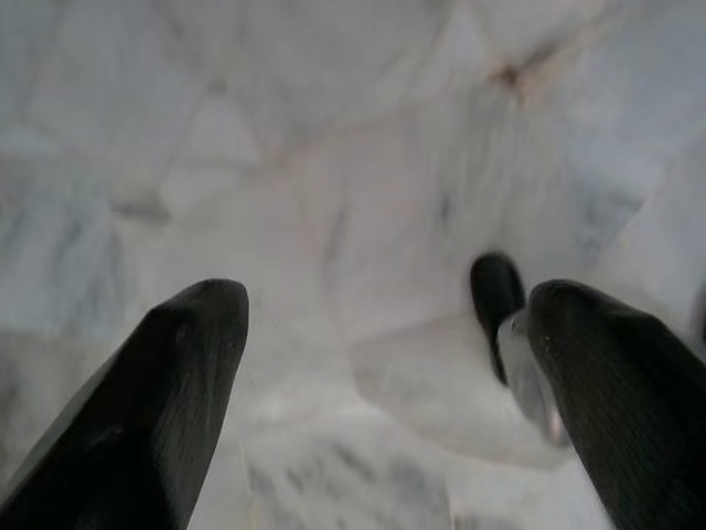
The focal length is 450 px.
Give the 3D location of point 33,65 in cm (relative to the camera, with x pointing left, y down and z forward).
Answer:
(63.0, -38.7, 86.0)

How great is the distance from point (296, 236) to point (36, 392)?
0.608 metres

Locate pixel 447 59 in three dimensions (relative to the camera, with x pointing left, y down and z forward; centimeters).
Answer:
(-13.6, -31.2, 67.2)

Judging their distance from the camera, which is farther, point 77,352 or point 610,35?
point 77,352

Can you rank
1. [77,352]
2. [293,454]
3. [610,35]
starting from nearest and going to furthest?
[610,35] < [293,454] < [77,352]

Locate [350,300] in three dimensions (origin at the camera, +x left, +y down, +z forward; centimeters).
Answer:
(1.2, 5.6, 70.3)

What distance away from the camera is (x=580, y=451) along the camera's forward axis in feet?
0.261

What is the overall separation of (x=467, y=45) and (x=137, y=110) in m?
0.600

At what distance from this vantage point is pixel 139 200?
81.8cm

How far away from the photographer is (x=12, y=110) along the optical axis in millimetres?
866

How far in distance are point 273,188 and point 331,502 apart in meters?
0.521

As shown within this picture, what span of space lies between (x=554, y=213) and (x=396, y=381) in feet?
1.125

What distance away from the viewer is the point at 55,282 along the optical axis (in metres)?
0.840

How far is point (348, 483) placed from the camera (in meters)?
0.712

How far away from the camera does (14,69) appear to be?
34.07 inches

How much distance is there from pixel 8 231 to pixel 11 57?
0.339 m

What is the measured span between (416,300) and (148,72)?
65.0 cm

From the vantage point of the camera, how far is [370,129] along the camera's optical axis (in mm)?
695

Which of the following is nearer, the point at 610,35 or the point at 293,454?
the point at 610,35

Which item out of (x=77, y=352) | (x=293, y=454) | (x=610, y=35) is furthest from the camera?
(x=77, y=352)

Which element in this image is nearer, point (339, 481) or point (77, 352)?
point (339, 481)

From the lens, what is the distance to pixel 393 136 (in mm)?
687

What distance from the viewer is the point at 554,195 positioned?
0.644 meters
